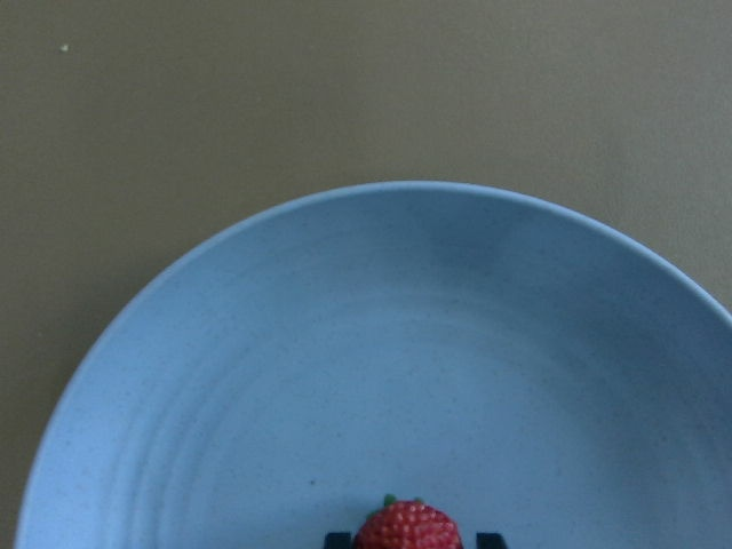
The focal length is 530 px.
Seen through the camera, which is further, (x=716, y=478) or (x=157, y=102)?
(x=157, y=102)

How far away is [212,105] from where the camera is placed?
191 mm

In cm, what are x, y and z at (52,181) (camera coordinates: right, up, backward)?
(-11.6, 3.4, -19.4)

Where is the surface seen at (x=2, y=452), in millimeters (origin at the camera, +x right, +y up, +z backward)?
(-128, -63, -185)

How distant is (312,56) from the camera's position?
18.9 centimetres

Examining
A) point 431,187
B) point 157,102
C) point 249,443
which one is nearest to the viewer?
point 431,187

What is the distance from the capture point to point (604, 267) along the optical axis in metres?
0.16

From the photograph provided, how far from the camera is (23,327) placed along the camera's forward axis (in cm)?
18.9

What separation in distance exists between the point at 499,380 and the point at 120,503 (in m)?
0.12

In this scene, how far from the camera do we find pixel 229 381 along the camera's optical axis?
0.558 feet

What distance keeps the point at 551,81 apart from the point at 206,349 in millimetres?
146

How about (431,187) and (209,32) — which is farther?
(209,32)

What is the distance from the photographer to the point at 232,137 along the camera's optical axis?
0.620ft

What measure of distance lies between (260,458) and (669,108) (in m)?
0.18

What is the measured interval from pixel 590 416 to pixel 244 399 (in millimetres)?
110

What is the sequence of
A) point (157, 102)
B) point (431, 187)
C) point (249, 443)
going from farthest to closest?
point (157, 102)
point (249, 443)
point (431, 187)

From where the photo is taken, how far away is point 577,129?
0.18m

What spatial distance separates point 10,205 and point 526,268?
185 mm

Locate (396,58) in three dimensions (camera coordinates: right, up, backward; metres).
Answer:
(0.011, 0.076, -0.187)

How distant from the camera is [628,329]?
160 mm

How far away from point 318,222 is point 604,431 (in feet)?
0.36

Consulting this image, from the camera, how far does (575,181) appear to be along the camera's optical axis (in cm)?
17.7
